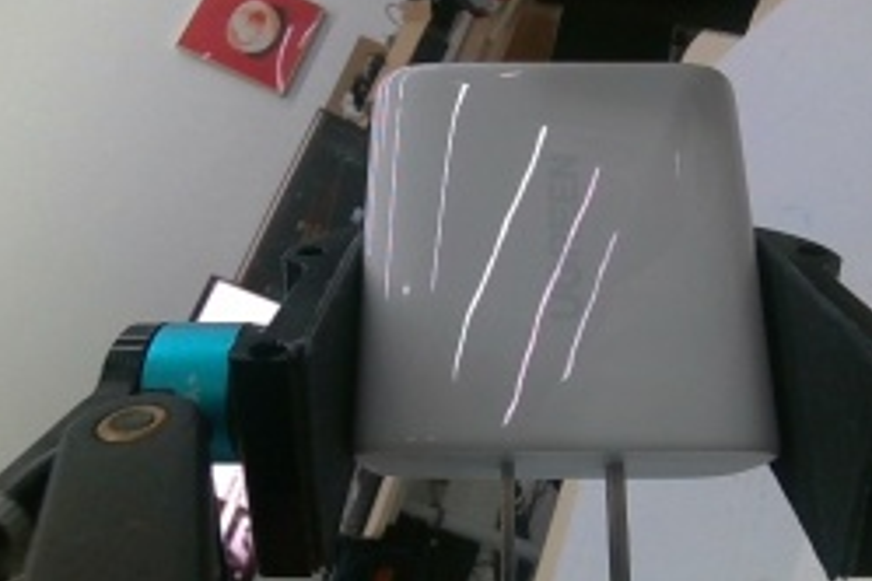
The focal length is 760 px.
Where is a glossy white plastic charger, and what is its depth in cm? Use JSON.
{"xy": [565, 330], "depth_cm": 8.0}
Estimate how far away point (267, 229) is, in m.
1.916
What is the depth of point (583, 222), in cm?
8.3
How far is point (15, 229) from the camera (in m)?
3.044
